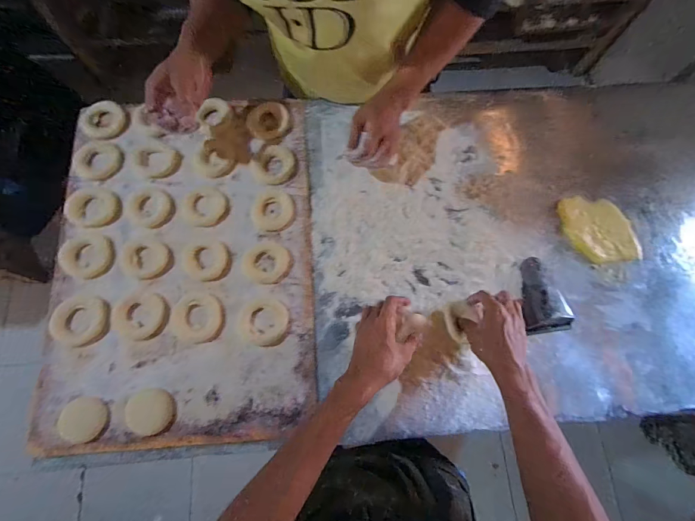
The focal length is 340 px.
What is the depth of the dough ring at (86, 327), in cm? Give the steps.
Endpoints: (48, 322), (108, 322)
True size ≈ 9.6 cm
Apparent size = 108 − 48 = 60 px
Depth = focal length × true size ÷ apparent size = 340 × 9.6 ÷ 60 = 54.4 cm
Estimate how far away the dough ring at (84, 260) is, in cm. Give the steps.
Endpoints: (57, 256), (114, 256)
True size ≈ 9.3 cm
Apparent size = 114 − 57 = 57 px
Depth = focal length × true size ÷ apparent size = 340 × 9.3 ÷ 57 = 55.5 cm
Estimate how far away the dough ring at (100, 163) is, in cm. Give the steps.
Endpoints: (72, 161), (123, 161)
True size ≈ 9.0 cm
Apparent size = 123 − 72 = 51 px
Depth = focal length × true size ÷ apparent size = 340 × 9.0 ÷ 51 = 60.0 cm
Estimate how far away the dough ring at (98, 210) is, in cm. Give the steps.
Endpoints: (64, 207), (121, 207)
True size ≈ 9.6 cm
Apparent size = 121 − 64 = 57 px
Depth = focal length × true size ÷ apparent size = 340 × 9.6 ÷ 57 = 57.3 cm
